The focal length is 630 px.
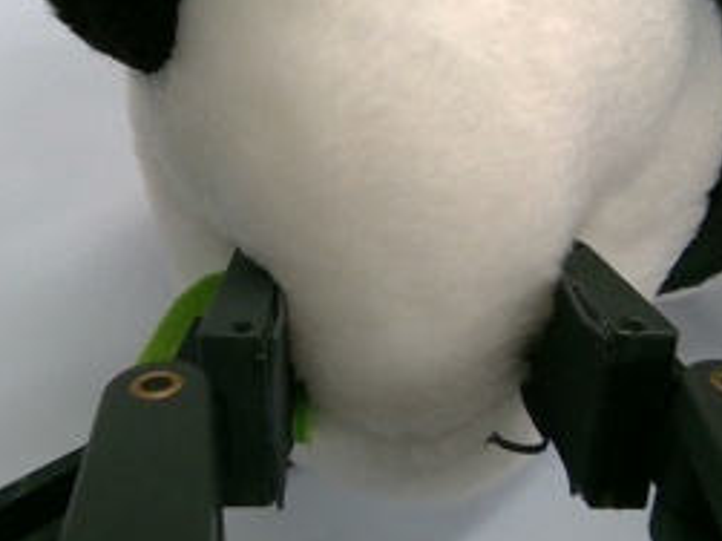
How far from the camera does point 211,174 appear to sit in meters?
0.085

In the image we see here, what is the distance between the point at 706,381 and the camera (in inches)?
2.69

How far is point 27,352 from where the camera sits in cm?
14.8

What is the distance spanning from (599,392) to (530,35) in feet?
0.163

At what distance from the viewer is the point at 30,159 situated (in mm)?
172

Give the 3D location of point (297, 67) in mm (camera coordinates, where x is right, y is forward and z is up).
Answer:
(-7, 71, 23)

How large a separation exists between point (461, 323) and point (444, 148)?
0.024 meters

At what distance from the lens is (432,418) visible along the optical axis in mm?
95

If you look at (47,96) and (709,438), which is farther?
(47,96)

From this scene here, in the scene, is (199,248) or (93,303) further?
(93,303)

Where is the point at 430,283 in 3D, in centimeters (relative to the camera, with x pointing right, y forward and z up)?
(0.9, 8.1, -0.2)

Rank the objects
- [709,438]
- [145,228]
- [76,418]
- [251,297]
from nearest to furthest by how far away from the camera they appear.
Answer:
[709,438]
[251,297]
[76,418]
[145,228]

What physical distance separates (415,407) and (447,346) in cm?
1.2

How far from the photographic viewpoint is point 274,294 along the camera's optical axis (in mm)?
85

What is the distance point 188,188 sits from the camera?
92 millimetres

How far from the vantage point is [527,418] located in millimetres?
103

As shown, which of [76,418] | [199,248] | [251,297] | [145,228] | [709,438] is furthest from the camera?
[145,228]

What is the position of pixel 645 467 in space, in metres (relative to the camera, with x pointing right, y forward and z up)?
(0.035, 0.077, -0.024)

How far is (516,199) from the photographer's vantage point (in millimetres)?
78

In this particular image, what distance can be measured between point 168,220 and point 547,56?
0.225 feet

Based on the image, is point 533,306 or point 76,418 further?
point 76,418

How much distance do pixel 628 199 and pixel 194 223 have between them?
0.228ft
